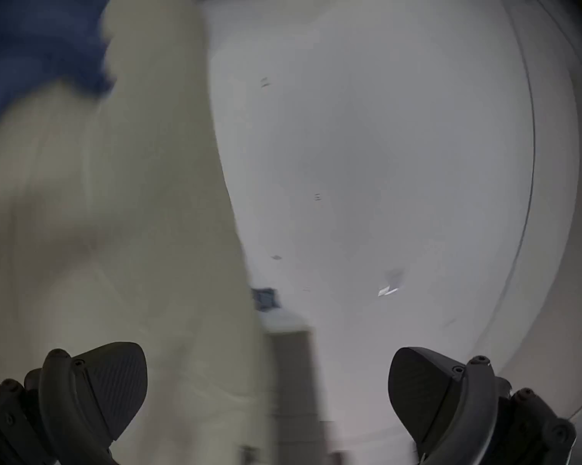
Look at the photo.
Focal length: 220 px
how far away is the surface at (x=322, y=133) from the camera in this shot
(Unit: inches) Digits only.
41
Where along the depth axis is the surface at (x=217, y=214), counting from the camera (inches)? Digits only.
32
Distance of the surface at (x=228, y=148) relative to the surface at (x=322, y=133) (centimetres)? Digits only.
49
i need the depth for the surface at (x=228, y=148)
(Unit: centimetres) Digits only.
104
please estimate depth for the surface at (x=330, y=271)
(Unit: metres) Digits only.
1.36
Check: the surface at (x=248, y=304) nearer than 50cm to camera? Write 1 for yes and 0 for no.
0
